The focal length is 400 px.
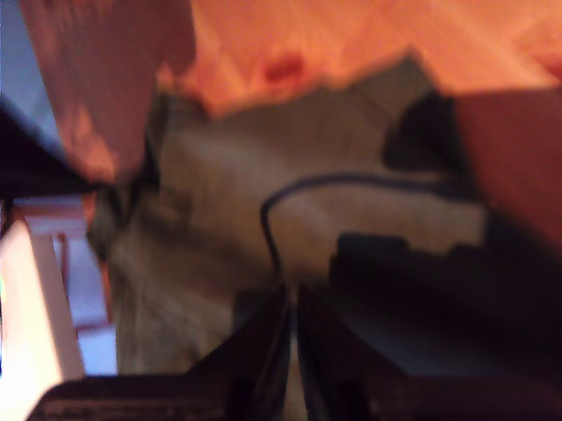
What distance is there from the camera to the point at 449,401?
5.3 centimetres

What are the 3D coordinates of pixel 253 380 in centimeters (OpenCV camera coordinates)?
(-0.6, 3.1, 7.3)

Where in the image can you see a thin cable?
[266,213]

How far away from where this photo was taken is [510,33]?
0.145 metres

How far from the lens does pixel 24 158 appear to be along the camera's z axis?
199 mm

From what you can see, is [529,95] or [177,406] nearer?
[177,406]

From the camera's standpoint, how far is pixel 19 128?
7.99 inches

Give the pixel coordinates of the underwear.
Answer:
(219, 219)

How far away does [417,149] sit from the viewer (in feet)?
0.523

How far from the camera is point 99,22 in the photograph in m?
0.346

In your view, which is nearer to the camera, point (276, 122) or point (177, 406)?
point (177, 406)

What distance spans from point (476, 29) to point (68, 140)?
338 millimetres

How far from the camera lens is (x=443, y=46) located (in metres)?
0.160

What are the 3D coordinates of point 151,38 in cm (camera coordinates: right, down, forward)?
(-9.8, -12.6, 29.2)

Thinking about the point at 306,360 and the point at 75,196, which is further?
the point at 75,196

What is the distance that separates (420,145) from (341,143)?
35 mm

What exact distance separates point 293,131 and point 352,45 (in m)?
0.047

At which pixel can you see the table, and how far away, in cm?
(350, 45), 18.6 cm

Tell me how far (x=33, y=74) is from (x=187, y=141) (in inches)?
12.25

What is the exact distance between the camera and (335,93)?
186 mm

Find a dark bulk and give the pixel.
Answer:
(422, 289)
